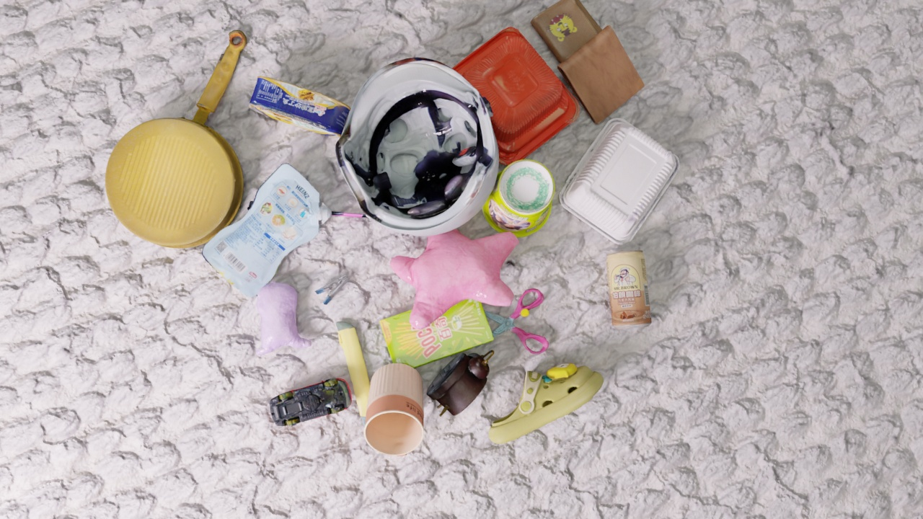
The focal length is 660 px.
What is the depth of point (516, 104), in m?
0.977
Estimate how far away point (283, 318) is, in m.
0.976
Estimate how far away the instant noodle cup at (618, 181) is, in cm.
102.2
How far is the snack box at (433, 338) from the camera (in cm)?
100.3
